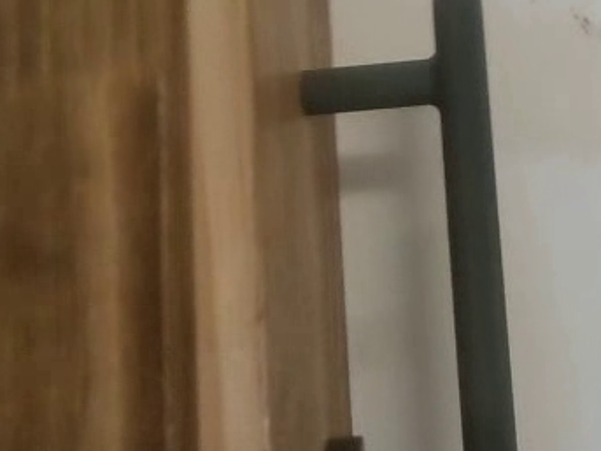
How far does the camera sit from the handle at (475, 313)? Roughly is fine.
29 cm.
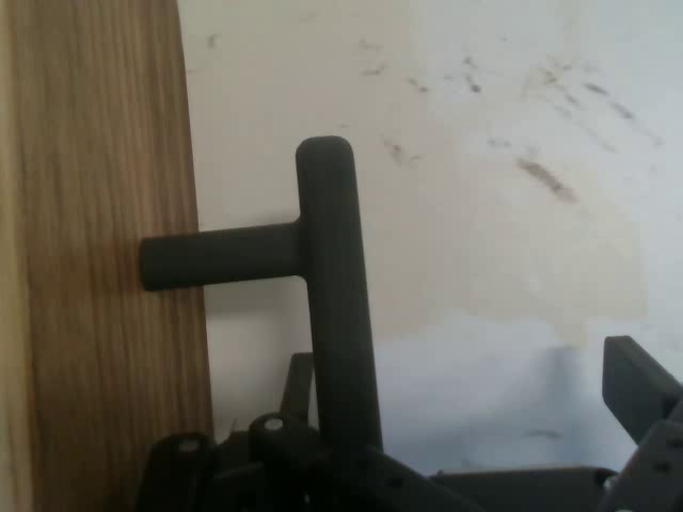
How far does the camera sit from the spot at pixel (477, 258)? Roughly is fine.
22 cm.
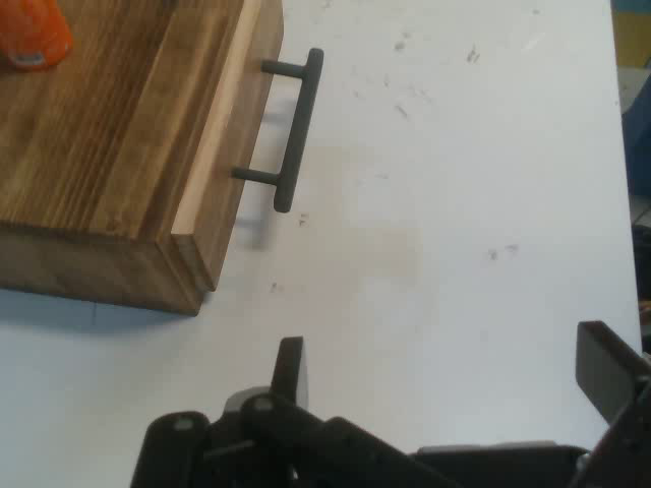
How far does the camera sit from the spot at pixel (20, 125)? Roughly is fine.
47 cm.
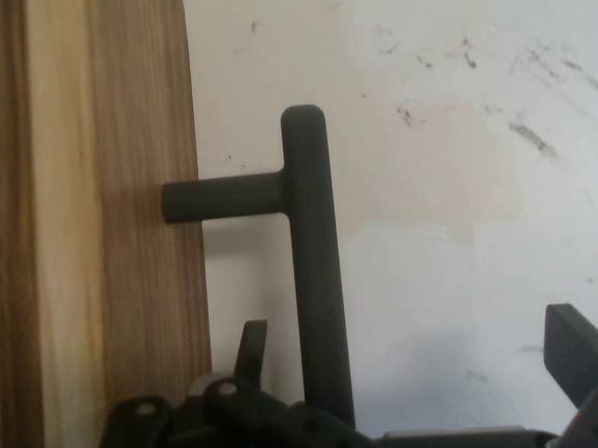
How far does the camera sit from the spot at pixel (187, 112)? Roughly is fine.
26 cm.
